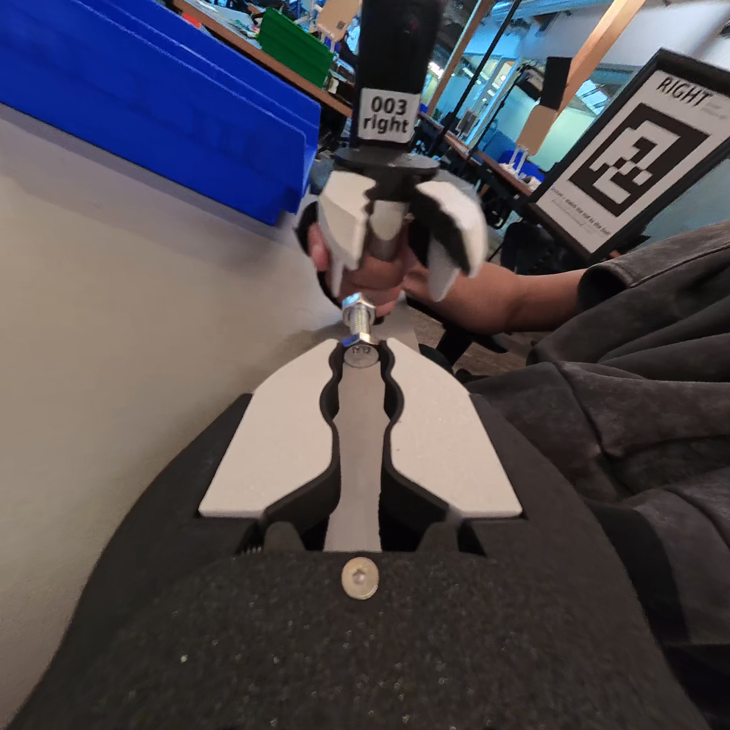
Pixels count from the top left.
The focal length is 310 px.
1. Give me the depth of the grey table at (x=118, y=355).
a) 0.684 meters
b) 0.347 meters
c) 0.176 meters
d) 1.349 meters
c
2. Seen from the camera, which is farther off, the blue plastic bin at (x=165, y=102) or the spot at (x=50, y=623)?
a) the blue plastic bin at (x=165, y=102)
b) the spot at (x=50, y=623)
a
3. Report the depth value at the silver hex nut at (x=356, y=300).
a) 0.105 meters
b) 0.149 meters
b
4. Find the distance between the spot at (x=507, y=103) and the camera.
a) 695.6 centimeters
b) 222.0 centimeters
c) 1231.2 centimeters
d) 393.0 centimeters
d
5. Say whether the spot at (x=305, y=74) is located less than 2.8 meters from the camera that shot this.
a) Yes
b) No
a
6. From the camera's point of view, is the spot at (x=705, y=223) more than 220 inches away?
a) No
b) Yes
a
